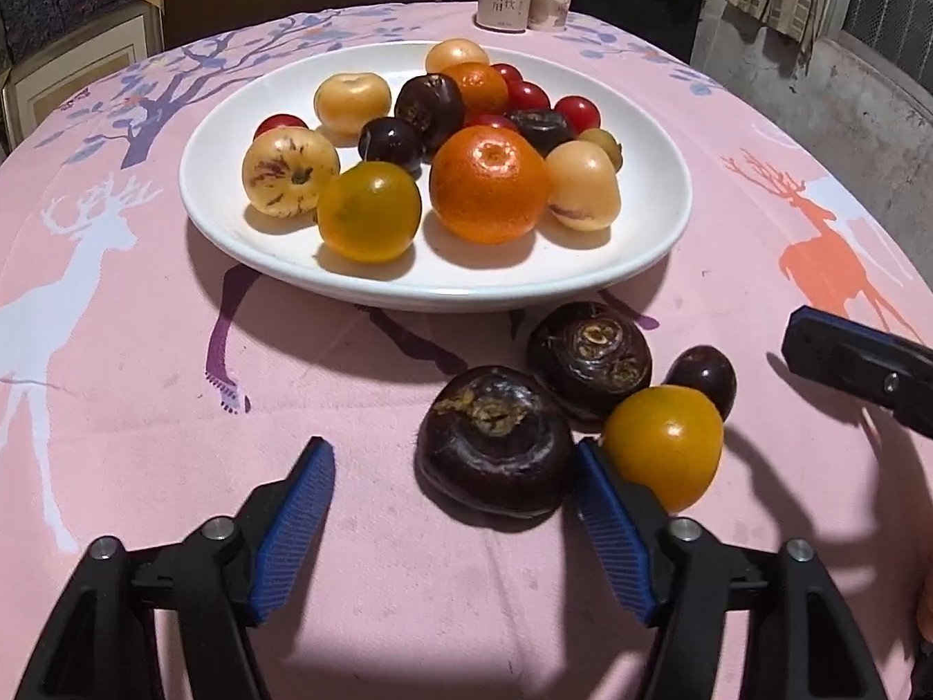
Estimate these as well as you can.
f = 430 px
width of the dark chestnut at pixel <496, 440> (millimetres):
43
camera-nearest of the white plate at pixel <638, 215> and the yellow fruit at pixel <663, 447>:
yellow fruit
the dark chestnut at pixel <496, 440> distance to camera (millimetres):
110
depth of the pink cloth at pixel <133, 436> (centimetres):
11.7
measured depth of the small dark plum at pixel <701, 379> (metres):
0.120
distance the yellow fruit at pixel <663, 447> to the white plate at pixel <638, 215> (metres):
0.128
